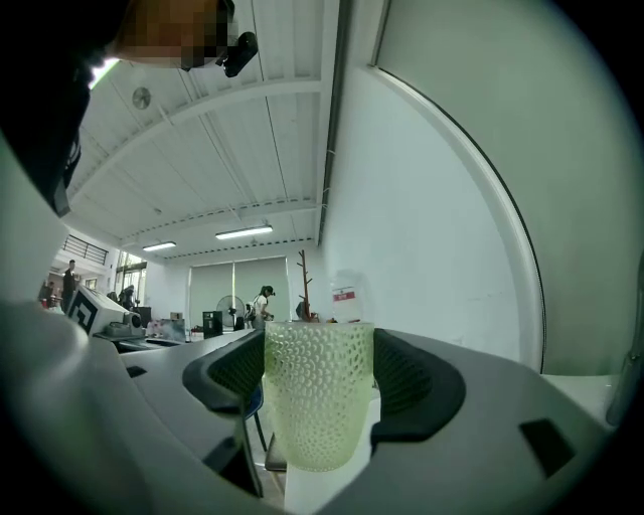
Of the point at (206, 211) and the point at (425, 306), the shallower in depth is the point at (425, 306).
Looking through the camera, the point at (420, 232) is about 0.52 m away.
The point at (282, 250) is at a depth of 4.41 m.
